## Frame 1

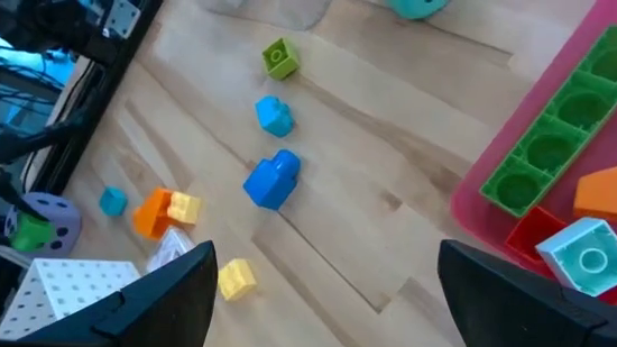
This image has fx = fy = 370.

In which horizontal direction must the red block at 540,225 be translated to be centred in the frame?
left
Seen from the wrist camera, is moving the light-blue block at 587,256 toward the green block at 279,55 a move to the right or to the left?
left
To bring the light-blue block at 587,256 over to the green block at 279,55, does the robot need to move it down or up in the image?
up
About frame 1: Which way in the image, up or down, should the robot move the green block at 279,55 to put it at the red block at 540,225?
down
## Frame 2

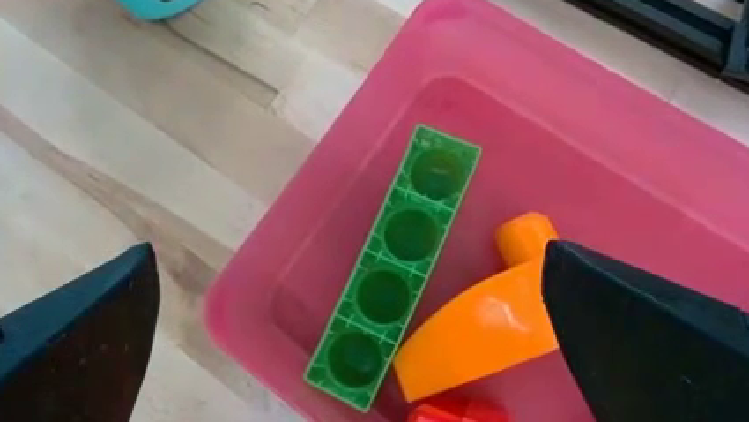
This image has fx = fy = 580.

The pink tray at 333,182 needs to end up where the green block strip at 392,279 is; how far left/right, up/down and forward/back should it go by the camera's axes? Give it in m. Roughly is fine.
0.02 meters to the right, 0.04 meters down and 0.05 meters back
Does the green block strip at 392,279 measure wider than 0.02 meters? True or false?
true
